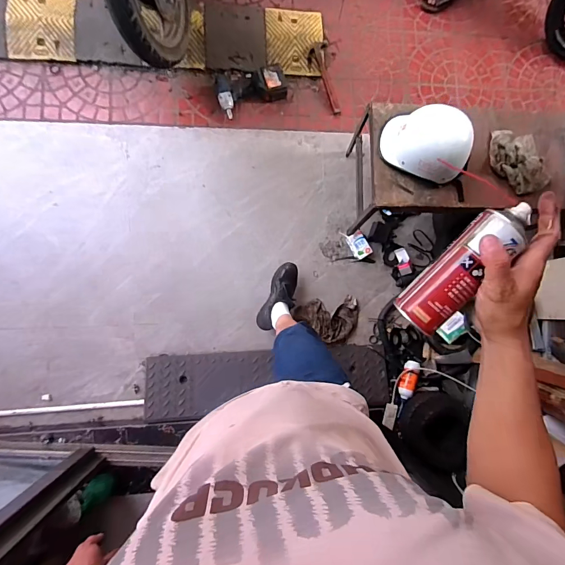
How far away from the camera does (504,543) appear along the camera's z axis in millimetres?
248

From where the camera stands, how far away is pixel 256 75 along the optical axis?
153.5cm

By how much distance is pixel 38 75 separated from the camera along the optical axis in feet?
5.138

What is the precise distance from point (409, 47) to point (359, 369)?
4.772 ft

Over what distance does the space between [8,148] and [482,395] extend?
181.6 cm

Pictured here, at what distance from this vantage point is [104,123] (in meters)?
1.534

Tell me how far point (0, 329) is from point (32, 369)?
19.2 cm

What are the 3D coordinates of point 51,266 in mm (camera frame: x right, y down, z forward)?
(-891, -50, 1493)

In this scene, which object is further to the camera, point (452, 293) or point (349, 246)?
point (349, 246)

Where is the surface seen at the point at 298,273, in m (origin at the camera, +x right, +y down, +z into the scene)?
(0.074, -0.030, 1.481)

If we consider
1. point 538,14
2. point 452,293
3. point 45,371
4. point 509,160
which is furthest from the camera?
point 538,14

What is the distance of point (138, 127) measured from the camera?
1536mm

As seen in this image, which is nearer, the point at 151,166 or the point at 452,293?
the point at 452,293

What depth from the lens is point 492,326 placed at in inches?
15.40

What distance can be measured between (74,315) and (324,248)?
1040 mm

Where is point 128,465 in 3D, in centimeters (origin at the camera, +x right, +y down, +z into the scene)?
(-57.3, 69.6, 134.8)

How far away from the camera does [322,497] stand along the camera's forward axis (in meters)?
0.260

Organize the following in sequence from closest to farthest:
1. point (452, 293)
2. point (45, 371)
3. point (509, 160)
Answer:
point (452, 293) < point (509, 160) < point (45, 371)

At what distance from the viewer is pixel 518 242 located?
0.386m

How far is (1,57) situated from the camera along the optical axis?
5.151 feet

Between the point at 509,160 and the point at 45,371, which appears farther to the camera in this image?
the point at 45,371

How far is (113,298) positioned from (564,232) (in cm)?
189.4

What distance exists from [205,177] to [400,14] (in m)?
1.177
